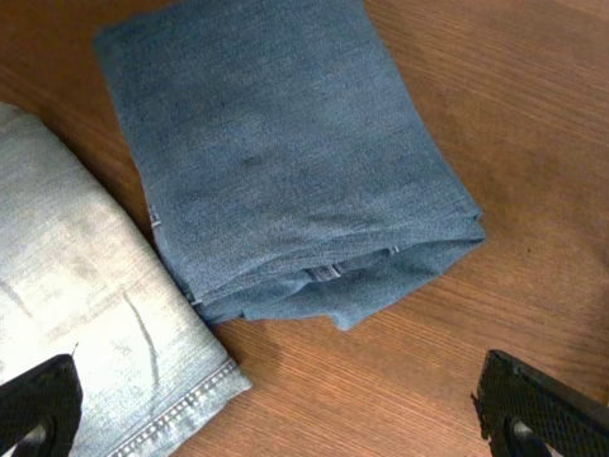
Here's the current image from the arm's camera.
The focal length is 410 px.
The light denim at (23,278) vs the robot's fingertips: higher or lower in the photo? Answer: Higher
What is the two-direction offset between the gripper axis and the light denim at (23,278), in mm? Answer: Left by 163 millimeters and down by 69 millimeters
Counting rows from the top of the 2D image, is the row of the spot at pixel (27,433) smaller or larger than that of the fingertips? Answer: Larger
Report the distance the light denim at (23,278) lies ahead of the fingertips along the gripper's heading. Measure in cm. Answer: Approximately 14.6 centimeters
